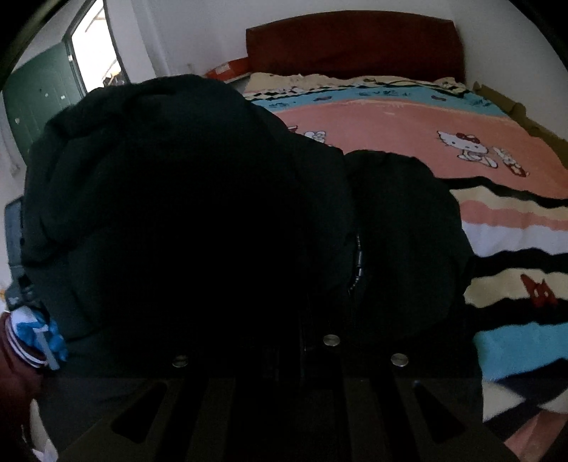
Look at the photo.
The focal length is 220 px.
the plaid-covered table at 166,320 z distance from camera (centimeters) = no plaid-covered table visible
